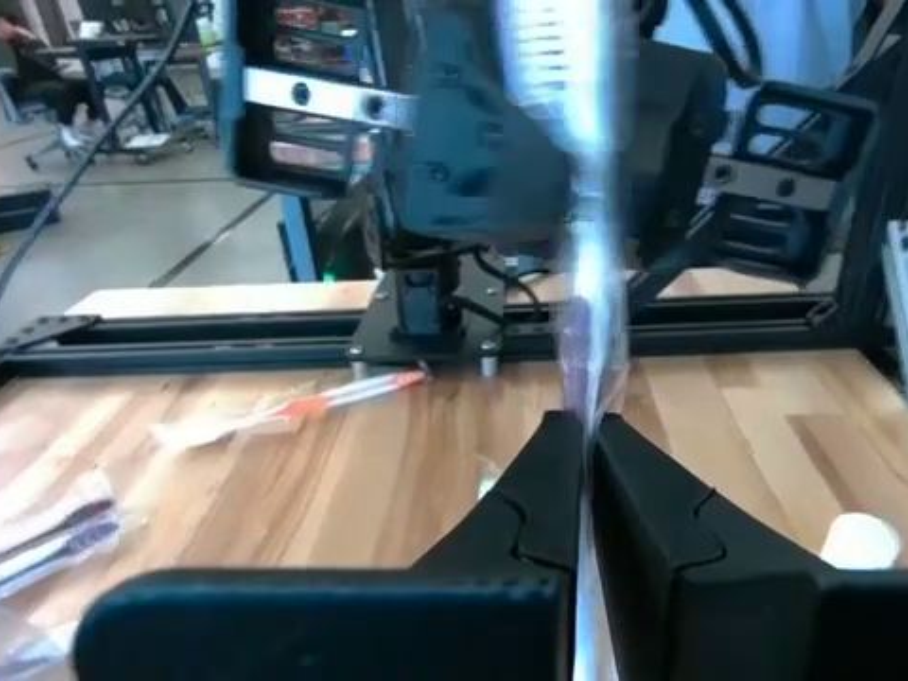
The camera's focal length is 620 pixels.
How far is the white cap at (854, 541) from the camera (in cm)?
29.3
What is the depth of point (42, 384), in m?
0.514
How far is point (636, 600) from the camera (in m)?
0.074
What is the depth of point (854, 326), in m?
0.501
